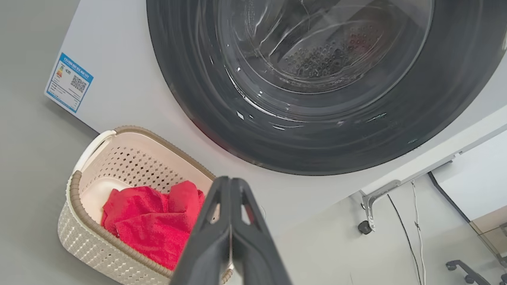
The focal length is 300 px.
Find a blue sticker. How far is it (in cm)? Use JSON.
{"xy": [70, 79], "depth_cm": 51.2}
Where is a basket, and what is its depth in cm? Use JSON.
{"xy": [128, 159], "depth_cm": 52.7}
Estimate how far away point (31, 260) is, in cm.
40.3
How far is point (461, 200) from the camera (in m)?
3.01
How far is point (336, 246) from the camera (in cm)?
100.6
